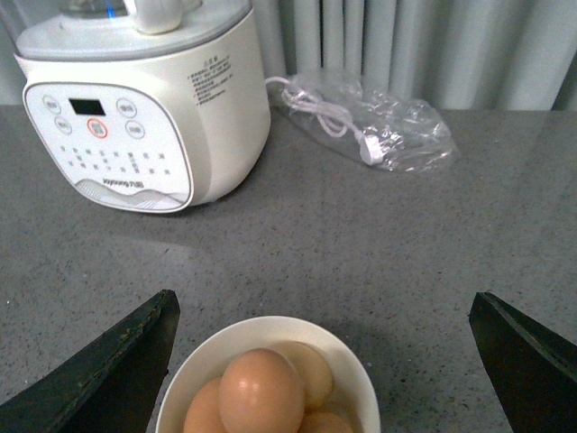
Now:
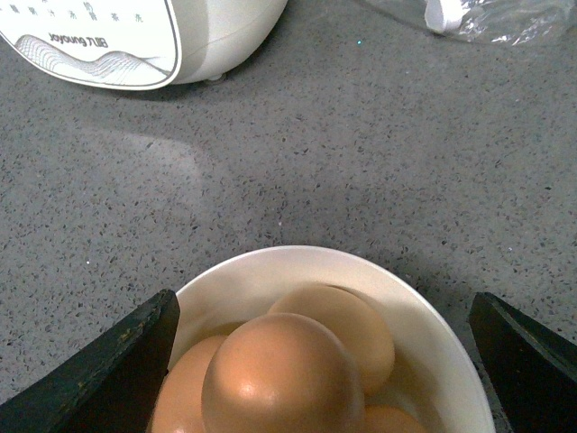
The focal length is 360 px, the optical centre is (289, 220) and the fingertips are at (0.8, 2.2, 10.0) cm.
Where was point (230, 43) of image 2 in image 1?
[225, 180]
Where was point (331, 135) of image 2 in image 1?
[296, 240]
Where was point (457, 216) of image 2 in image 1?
[380, 294]
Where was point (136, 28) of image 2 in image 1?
[165, 176]
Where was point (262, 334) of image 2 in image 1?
[248, 358]
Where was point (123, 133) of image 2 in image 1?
[147, 242]
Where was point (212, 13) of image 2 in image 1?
[214, 164]
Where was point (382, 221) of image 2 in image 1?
[330, 300]
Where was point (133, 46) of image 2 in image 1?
[161, 186]
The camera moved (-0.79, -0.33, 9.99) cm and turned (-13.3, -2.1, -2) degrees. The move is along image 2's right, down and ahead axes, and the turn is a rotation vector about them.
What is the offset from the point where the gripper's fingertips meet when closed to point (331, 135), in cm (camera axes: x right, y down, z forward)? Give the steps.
In image 1: (296, 240)
Lens distortion: small
Corrected for the turn = (296, 240) rotated by (13.3, 2.1, 2) degrees = (310, 156)
Shift in x = 310 − 331 = -21 px
Pixels from centre = 310 − 289 = 21 px
Depth = (focal length × move right − pixels from centre × move ahead) / shift = (360 × (-0.79) − 21 × 9.99) / (-21) = (-284.4 − 209.79) / (-21) = -494.19 / (-21) = 23.5 cm
Right of the camera = (x − centre x) × depth / focal length = (331 − 289) × 23.5 / 360 = 2.7 cm
Down from the camera = (y − centre y) × depth / focal length = (135 − 220) × 23.5 / 360 = -5.5 cm
From the fingertips = (right, down, depth) − fingertips = (2.7, -5.5, 23.5) − (0.8, 2.2, 10.0) = (1.9, -7.7, 13.5) cm
Would closing now pinch that exact spot? no
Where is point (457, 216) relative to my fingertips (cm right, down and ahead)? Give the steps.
In image 1: (380, 294)
Lens distortion: small
Corrected for the turn = (380, 294) rotated by (13.3, 2.1, 2) degrees = (391, 213)
Shift in x = 391 − 457 = -66 px
Pixels from centre = 391 − 289 = 102 px
Depth = (focal length × move right − pixels from centre × move ahead) / shift = (360 × (-0.79) − 102 × 9.99) / (-66) = (-284.4 − 1018.98) / (-66) = -1303.38 / (-66) = 19.7 cm
Right of the camera = (x − centre x) × depth / focal length = (457 − 289) × 19.7 / 360 = 9.2 cm
Down from the camera = (y − centre y) × depth / focal length = (216 − 220) × 19.7 / 360 = -0.2 cm
From the fingertips = (right, down, depth) − fingertips = (9.2, -0.2, 19.7) − (0.8, 2.2, 10.0) = (8.4, -2.4, 9.7) cm
Would closing now pinch that exact spot? no
